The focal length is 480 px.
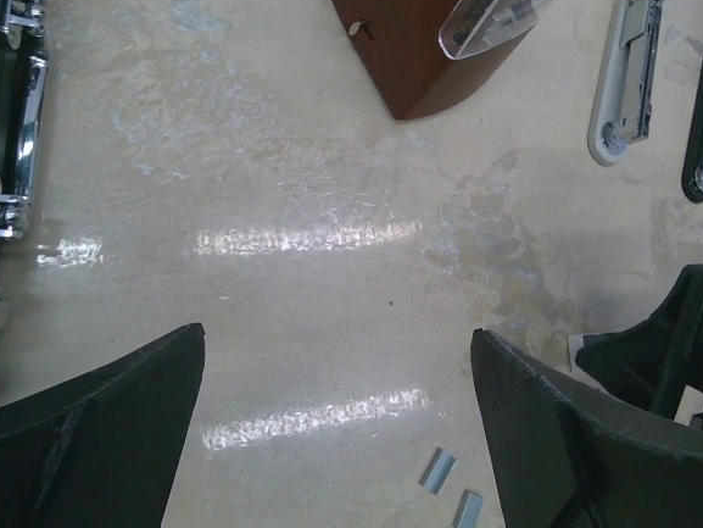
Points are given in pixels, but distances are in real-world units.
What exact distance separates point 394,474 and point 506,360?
219 millimetres

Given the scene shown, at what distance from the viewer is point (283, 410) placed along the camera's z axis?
281 millimetres

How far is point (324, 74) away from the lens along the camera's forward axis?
30.7 centimetres

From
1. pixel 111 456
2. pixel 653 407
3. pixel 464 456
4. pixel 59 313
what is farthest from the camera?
pixel 464 456

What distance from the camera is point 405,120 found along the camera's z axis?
1.043 feet

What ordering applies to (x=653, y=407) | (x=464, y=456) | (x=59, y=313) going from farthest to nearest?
1. (x=464, y=456)
2. (x=653, y=407)
3. (x=59, y=313)

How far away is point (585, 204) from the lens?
37.8cm

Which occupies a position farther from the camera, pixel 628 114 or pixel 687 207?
pixel 687 207

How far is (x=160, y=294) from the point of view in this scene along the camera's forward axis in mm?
263

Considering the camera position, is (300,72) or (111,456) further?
(300,72)

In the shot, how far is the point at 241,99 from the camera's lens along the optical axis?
28.7 centimetres

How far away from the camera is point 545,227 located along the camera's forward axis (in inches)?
14.23

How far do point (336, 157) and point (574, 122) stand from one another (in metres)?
0.212

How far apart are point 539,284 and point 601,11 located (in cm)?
25.3

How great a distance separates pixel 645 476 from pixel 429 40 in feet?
0.825

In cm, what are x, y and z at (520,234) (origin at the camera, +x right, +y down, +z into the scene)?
(12.7, -2.2, 35.3)

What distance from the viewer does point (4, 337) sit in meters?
0.236

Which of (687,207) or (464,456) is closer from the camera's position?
(464,456)

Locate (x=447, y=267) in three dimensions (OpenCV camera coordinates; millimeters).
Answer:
(67, 2, 328)

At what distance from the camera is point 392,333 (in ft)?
1.017

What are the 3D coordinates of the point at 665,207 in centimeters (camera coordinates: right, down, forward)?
(28.0, -5.0, 41.2)

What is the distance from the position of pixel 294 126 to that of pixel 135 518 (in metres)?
0.240

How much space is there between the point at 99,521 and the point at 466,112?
327mm
